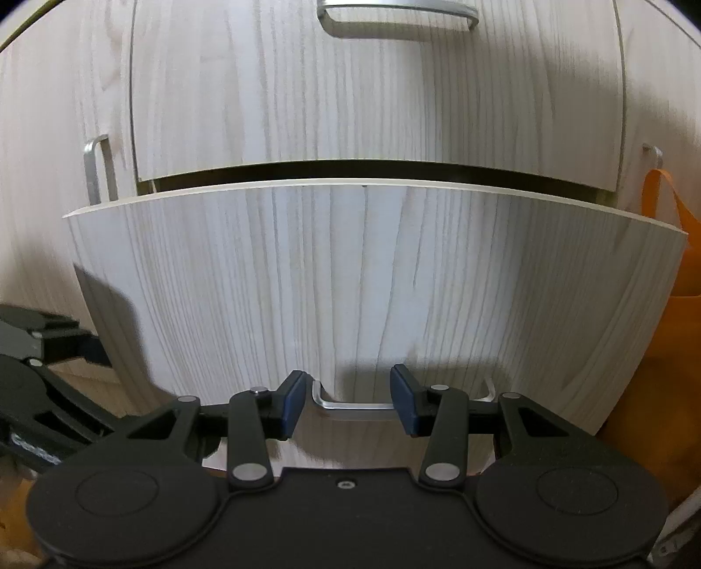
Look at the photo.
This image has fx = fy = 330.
Checking the surface at (x=444, y=452) against the surface at (x=493, y=267), the farther from the camera turns out to be the surface at (x=493, y=267).
The surface at (x=129, y=107) is at a depth of 15.6 cm.
Checking the surface at (x=416, y=390) against the surface at (x=552, y=395), the farther from the camera turns out to be the surface at (x=552, y=395).
Taking depth into account, the surface at (x=416, y=390) and the surface at (x=552, y=395) are 10.7 cm apart.
Measured in 3D, the distance from the surface at (x=444, y=452) to the surface at (x=239, y=258) is 9.8 cm.
The surface at (x=493, y=267) lies at a distance from the surface at (x=129, y=107) of about 25.3 cm.
From the viewpoint of this photo, the surface at (x=218, y=192) is 10.6 cm away.
